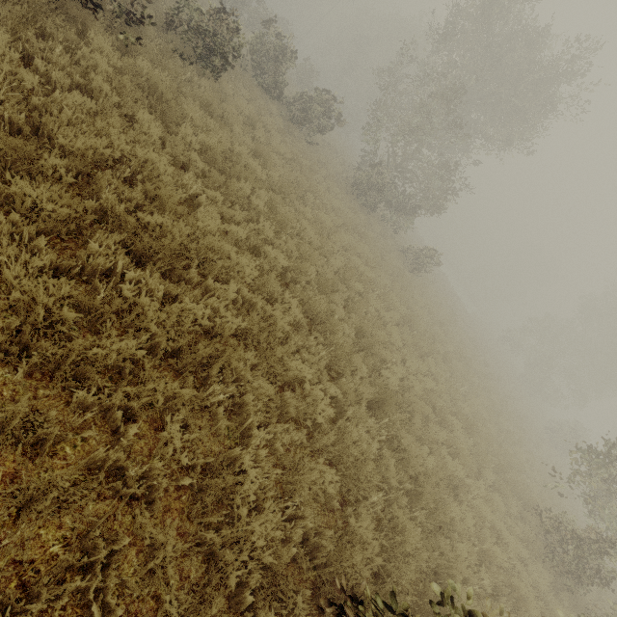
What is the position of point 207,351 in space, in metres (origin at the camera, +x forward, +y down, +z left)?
(3.78, 0.53, 1.23)

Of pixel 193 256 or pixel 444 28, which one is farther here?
pixel 444 28

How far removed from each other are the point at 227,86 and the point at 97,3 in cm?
472

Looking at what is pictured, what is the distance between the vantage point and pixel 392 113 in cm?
2305

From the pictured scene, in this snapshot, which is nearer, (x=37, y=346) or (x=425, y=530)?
(x=37, y=346)

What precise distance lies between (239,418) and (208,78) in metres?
11.6

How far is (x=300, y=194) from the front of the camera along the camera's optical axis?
1109 centimetres

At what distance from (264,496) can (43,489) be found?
90.3 inches

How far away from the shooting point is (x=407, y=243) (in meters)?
27.9

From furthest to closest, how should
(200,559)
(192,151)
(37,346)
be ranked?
(192,151) > (200,559) > (37,346)

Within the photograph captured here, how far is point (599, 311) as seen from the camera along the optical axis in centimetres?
3297

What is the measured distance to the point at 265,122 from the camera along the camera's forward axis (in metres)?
12.8

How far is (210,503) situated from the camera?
310cm

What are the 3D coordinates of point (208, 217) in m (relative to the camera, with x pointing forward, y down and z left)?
(5.52, -1.63, 1.79)

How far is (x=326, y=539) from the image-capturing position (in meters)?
3.89

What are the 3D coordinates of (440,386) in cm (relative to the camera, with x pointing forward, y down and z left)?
(1046, 263, -446)

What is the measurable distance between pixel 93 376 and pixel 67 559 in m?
1.48

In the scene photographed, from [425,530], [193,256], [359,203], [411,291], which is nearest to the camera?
[193,256]

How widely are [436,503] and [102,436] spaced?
577 centimetres

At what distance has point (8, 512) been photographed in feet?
7.48

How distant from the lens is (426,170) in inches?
801

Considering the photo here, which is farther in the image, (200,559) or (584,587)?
(584,587)

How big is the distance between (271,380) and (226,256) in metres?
2.38
